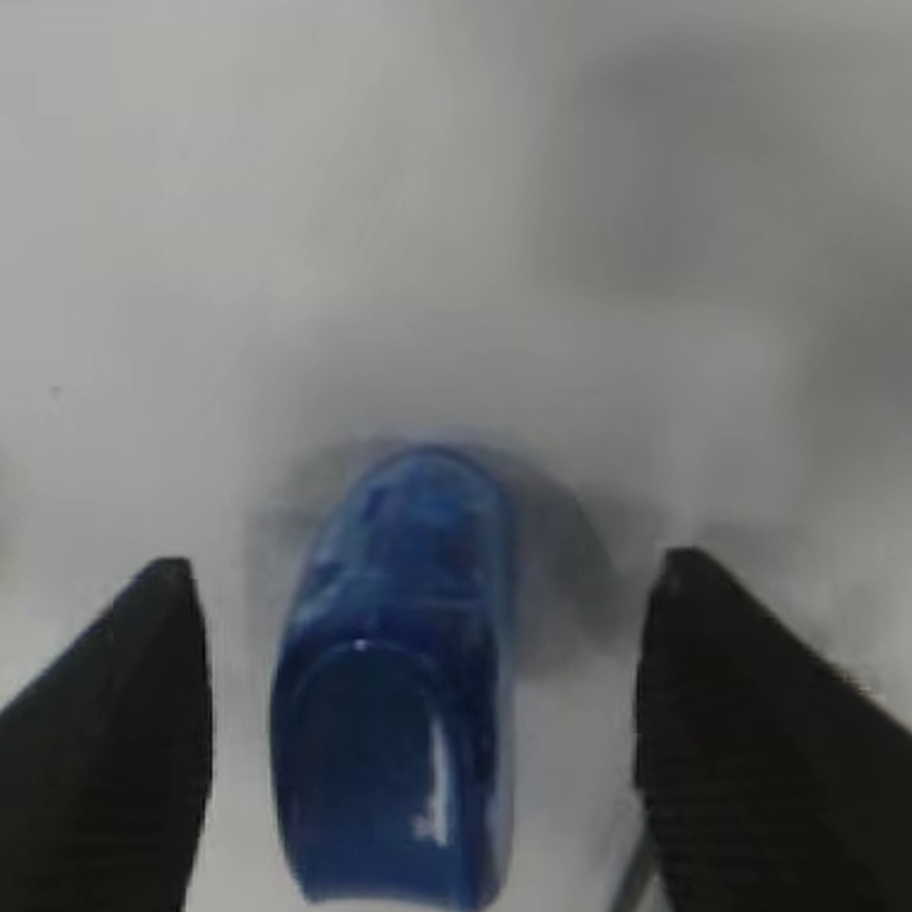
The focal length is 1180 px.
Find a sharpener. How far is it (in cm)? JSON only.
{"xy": [394, 676], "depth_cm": 9.4}
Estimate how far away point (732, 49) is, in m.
0.109
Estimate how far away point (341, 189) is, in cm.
11.8
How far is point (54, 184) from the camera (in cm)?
12.2
